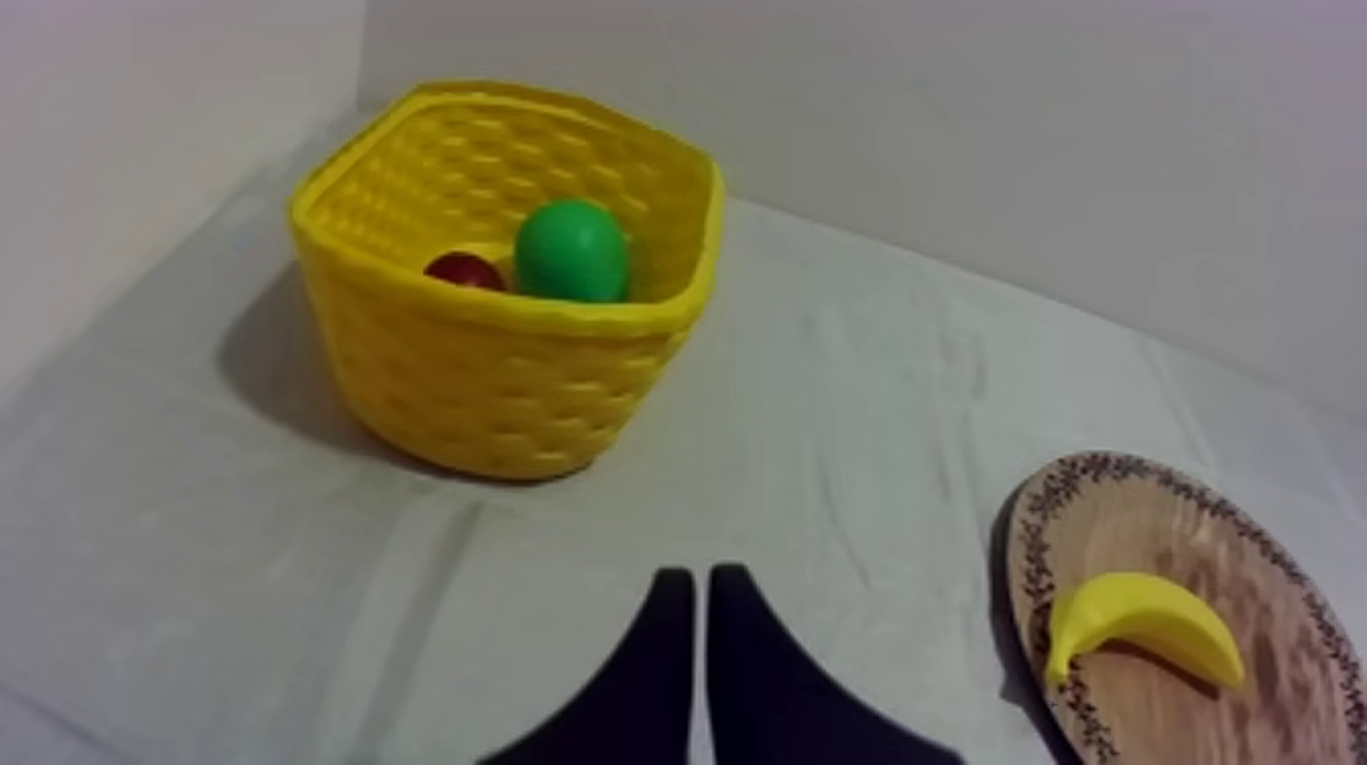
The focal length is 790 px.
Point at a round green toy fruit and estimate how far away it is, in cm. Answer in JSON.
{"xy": [570, 247], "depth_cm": 40.1}
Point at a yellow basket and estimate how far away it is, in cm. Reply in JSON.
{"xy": [489, 387], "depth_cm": 29.0}
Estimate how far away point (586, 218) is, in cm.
41.0
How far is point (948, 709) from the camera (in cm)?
30.4
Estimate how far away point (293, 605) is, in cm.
26.2
